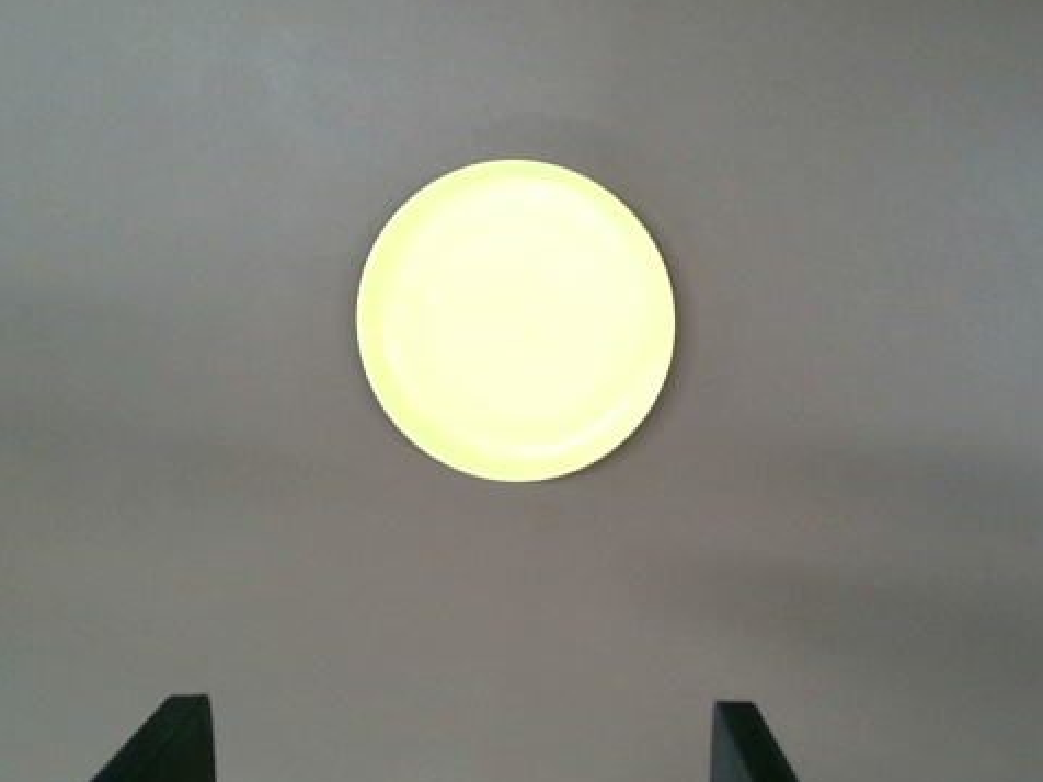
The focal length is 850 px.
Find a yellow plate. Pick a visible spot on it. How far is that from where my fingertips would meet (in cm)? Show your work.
Where the fingertips would meet: pixel (473, 721), depth: about 16.4 cm
Yellow plate: pixel (518, 323), depth: about 50.3 cm
Forward = object depth - fingertip depth = 50.3 - 16.4 = 33.9 cm
Right of the fingertips: about 0.4 cm
Down from the fingertips: about -11.3 cm
Straight-line distance = sqrt(forward^2 + right^2 + down^2) = sqrt(33.9^2 + 0.4^2 + (-11.3)^2) = 35.7 cm
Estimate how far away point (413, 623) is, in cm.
54.9
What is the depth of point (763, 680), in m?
0.523
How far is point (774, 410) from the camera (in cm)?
49.5
